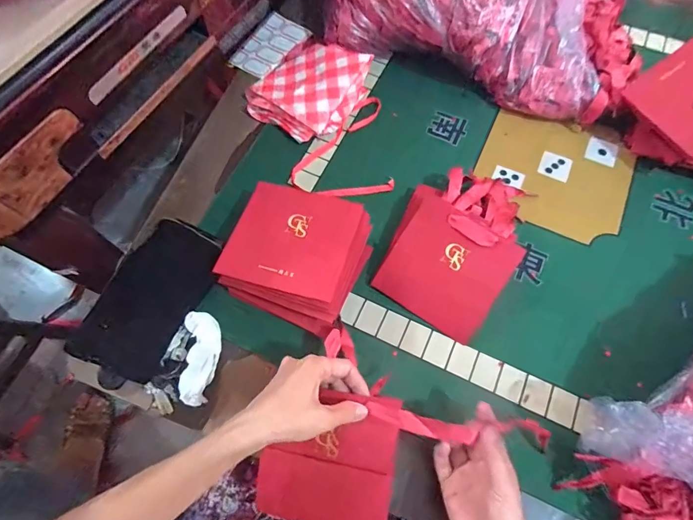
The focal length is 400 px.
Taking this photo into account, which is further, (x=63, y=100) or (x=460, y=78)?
(x=460, y=78)

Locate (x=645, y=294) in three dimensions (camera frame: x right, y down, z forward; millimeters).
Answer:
(387, 44, 508)

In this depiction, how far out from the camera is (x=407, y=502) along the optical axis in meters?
0.500

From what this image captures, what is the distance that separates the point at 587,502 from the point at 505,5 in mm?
627

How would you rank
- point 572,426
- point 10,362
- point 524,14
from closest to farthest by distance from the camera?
point 572,426 < point 524,14 < point 10,362

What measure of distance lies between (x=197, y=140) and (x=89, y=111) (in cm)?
20.7

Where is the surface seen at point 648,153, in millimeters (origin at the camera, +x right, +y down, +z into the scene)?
(431, -152, 561)

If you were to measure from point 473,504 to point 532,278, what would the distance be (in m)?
0.287

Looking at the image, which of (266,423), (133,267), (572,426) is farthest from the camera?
(133,267)

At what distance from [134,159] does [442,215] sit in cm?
38.9

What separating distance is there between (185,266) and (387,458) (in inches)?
13.71

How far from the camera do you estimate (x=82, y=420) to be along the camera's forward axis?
2.883ft

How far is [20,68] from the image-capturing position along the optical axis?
33.0cm

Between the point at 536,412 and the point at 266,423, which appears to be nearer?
the point at 266,423

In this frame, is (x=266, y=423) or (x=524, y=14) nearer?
(x=266, y=423)

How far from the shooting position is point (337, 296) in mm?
481

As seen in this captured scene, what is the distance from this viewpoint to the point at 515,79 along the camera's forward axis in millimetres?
587

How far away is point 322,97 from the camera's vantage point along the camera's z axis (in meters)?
0.581

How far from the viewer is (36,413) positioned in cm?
88.1

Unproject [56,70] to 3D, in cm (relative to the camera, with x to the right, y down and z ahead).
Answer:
(-25.2, -16.4, 34.5)

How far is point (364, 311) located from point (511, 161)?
319 millimetres

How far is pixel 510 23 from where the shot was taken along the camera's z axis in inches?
21.88

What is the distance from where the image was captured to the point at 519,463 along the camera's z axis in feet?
1.410
